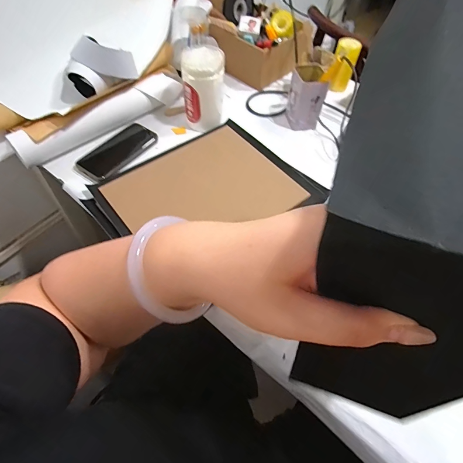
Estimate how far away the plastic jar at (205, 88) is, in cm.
68.1
